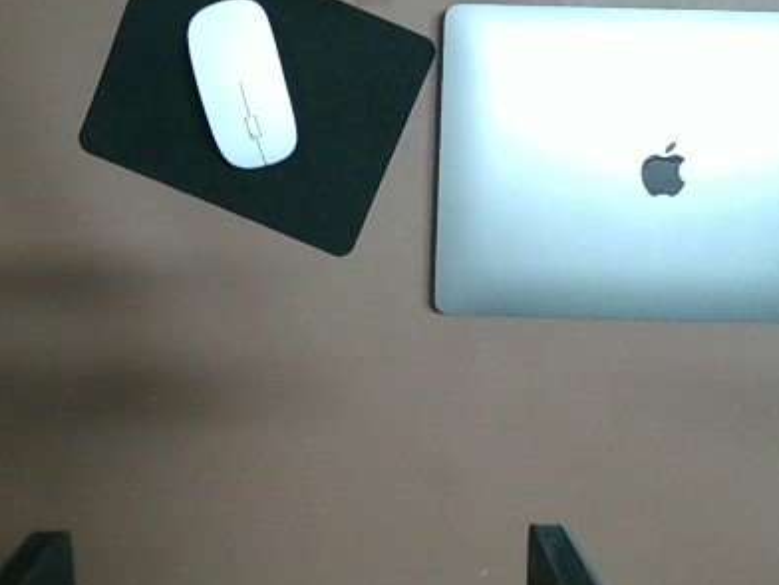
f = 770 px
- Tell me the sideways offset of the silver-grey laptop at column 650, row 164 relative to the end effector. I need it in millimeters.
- right 211 millimeters
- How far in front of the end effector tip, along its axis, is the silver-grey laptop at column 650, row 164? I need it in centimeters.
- 36.7 centimeters
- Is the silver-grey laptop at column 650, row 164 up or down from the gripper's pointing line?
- up
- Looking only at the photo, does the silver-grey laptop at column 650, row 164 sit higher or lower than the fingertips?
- higher
